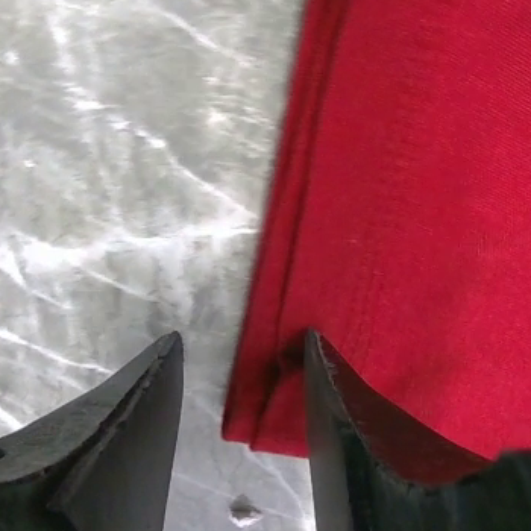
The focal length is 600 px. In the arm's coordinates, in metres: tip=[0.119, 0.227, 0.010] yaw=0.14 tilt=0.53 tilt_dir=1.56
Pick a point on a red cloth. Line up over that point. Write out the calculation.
Red cloth: at (501, 223)
Spot straight below the gripper: (241, 345)
Gap right in the picture ≈ 0.064 m
Gap up in the picture ≈ 0.030 m
Picture right, in the arm's axes = (cos(yaw), sin(yaw)) = (cos(0.14), sin(0.14)) = (0.990, 0.140)
Picture up, in the arm's axes = (-sin(yaw), cos(yaw)) = (-0.140, 0.990)
Move = gap right * picture right + gap up * picture up = 0.064 * (0.990, 0.140) + 0.030 * (-0.140, 0.990) = (0.059, 0.039) m
Target = tip + move = (0.119, 0.227) + (0.059, 0.039) = (0.178, 0.266) m
Distance to move = sqrt(0.059^2 + 0.039^2) = 0.071 m
Lined up before moving (within 0.02 m)? 0.071 >= 0.02, so no
